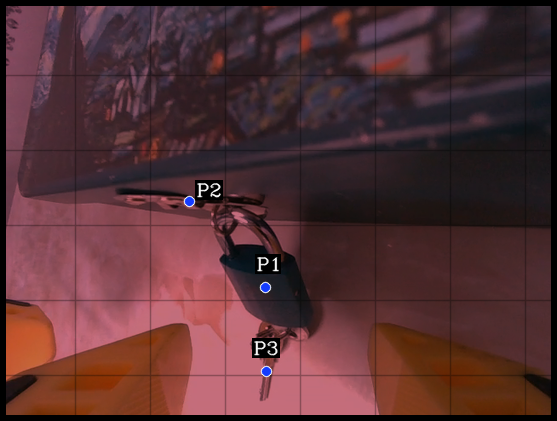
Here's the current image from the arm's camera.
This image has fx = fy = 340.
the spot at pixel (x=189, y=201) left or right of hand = left
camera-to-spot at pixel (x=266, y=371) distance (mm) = 125
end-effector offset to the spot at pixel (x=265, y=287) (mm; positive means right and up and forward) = [-4, 12, 9]
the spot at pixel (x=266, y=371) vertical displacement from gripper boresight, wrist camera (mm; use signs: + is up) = -35
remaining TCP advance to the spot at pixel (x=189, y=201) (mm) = 6
